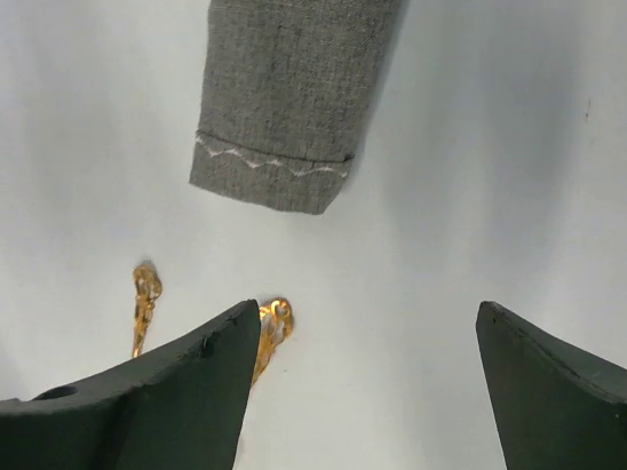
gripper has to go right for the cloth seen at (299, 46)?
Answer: Nope.
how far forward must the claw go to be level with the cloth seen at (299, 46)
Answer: That'd be 12.3 cm.
